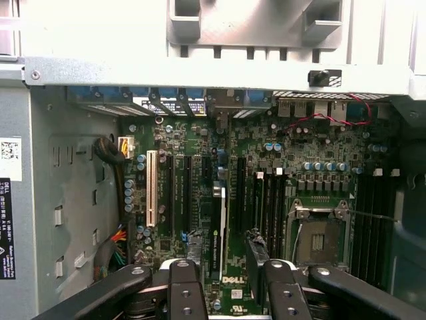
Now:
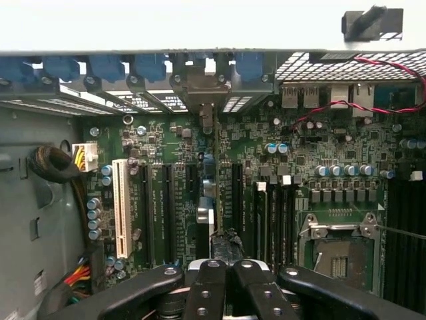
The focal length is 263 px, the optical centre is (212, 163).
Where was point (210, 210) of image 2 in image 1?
[223, 188]
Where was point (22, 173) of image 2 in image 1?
[89, 156]
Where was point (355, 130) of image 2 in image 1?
[334, 135]
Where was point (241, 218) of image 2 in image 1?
[243, 200]
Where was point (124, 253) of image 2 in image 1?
[152, 222]
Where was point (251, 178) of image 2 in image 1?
[252, 169]
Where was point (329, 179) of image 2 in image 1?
[312, 172]
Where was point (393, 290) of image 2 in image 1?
[358, 262]
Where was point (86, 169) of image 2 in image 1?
[127, 156]
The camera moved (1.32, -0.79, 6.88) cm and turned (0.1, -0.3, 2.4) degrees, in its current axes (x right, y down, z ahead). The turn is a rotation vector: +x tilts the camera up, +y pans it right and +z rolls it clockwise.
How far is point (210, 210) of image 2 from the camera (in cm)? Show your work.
Match in image 1: (223, 188)
Lens distortion: small
Without the rotation = (223, 188) rotated by (-0.1, 0.3, -2.4) degrees = (225, 188)
Shift in y = 188 - 210 = -22 px
Pixels from centre = 188 - 163 = 25 px
Depth = (focal length * move down - pixels from centre * move ahead) / shift = (263 * (-0.79) - 25 * 6.88) / (-22) = (-207.77 - 172) / (-22) = -379.77 / (-22) = 17.3 cm
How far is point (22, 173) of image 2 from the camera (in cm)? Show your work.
Match in image 1: (89, 156)
Lens distortion: small
Without the rotation = (89, 156) rotated by (-0.1, 0.3, -2.4) degrees = (91, 162)
Shift in x = 91 - 22 = 69 px
Pixels from centre = 91 - 212 = -121 px
Depth = (focal length * move right - pixels from centre * move ahead) / shift = (263 * 1.32 - (-121) * 6.88) / 69 = (347.16 - (-832.48)) / 69 = 1179.64 / 69 = 17.1 cm
